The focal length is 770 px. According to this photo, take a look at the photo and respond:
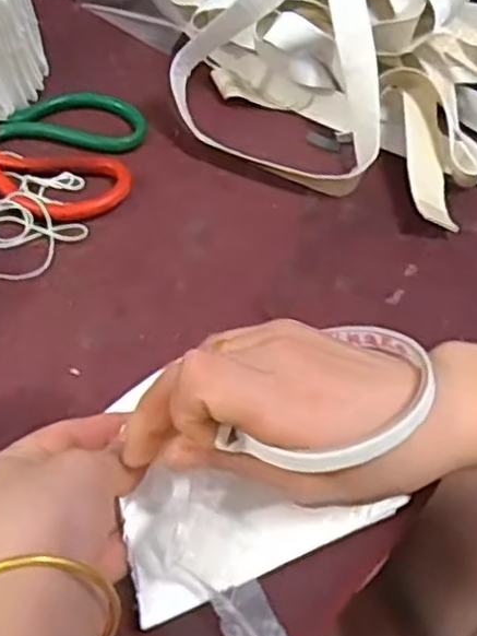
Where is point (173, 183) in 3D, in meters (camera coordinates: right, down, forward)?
(-0.043, -0.088, 0.496)

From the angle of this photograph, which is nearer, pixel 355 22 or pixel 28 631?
pixel 28 631

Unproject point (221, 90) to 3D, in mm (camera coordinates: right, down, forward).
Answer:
(-12, -163, 541)

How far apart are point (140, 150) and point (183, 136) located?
0.104ft

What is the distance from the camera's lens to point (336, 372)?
0.305m

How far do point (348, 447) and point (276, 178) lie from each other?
25.3 cm

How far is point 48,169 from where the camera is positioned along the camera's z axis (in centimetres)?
48.3

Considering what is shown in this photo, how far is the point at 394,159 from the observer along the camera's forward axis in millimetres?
520

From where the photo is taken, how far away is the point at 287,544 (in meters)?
0.351

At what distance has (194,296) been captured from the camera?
0.442 metres

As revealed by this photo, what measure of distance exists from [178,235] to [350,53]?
0.162 metres

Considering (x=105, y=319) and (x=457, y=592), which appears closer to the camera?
(x=105, y=319)

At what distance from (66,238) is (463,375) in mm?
249

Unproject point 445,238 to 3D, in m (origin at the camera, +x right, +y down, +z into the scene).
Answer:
(0.125, -0.049, 0.475)

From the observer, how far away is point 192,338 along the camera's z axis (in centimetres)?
42.7

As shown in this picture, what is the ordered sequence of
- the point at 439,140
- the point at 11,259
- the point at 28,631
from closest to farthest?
the point at 28,631, the point at 11,259, the point at 439,140

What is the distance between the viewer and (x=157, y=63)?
55.7cm

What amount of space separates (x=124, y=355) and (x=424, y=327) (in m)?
0.166

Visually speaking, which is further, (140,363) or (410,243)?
(410,243)

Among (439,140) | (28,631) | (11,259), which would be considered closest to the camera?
(28,631)

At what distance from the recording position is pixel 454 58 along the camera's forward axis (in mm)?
519

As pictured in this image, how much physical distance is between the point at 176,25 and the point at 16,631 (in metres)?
0.479

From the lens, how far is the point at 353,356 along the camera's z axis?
316mm
